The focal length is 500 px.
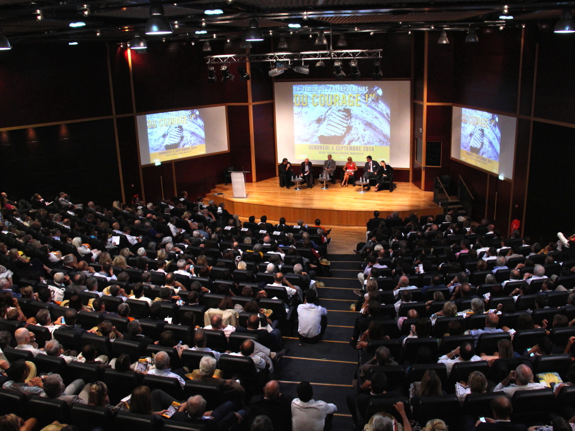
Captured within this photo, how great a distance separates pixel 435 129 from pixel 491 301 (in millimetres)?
9777

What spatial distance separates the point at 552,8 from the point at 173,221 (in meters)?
8.65

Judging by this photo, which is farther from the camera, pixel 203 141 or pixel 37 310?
pixel 203 141

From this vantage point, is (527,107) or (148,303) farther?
(527,107)

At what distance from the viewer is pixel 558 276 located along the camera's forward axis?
23.3ft

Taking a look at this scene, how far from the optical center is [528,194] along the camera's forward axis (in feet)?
36.7

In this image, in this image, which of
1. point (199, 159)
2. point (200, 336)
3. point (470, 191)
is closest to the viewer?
point (200, 336)

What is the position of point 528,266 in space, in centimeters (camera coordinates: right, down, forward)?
(380, 81, 782)

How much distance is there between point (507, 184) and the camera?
12.0 metres

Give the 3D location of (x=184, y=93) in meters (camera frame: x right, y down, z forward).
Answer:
(-3.40, -4.03, 16.66)

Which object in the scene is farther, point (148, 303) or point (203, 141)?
point (203, 141)

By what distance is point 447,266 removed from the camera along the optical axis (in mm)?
8020

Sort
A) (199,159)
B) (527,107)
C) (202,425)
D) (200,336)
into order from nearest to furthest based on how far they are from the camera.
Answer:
1. (202,425)
2. (200,336)
3. (527,107)
4. (199,159)

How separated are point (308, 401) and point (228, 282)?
128 inches

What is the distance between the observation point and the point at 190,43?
16611mm

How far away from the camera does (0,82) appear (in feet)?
41.6

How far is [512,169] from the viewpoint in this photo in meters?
11.8

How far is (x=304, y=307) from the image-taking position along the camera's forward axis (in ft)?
22.4

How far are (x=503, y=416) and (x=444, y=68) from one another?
496 inches

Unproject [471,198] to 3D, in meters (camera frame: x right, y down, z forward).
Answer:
(5.08, -0.47, 13.70)

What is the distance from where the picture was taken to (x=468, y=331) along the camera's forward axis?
5.71 meters

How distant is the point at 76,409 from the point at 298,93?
14.6m

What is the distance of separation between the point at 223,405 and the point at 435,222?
27.3 feet
